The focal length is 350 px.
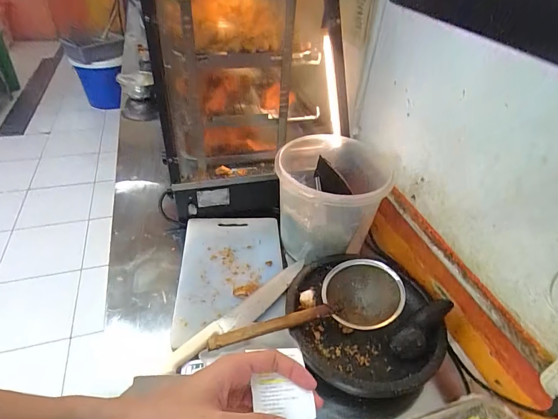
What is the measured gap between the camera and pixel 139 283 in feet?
2.522

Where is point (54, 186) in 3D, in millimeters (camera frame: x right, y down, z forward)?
(-1612, -166, 2519)

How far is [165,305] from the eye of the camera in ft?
2.369

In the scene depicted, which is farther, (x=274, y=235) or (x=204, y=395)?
(x=274, y=235)

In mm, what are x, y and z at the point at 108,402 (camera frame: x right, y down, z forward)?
(-142, 161, 291)

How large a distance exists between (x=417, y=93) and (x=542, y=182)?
80.9cm

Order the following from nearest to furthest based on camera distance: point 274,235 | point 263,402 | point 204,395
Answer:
point 204,395 → point 263,402 → point 274,235

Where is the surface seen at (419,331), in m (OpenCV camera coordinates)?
(0.249, 0.216, 0.622)

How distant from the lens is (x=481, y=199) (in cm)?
59.2

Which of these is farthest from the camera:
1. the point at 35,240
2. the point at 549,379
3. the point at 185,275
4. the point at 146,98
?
the point at 35,240

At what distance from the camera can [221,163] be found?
2.926ft

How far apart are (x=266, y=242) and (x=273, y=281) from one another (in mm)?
147

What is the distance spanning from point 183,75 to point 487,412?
0.896 m

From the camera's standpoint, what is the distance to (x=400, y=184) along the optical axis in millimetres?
816

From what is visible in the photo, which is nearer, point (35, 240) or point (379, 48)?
point (379, 48)

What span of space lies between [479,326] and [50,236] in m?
2.268

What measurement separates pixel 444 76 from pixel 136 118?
1.213 metres

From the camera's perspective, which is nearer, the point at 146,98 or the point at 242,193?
the point at 242,193

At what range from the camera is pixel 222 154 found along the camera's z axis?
2.933ft

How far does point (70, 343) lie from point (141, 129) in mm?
996

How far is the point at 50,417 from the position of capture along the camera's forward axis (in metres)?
0.284

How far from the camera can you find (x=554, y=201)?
48.5 cm

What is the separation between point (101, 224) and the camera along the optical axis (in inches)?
81.22
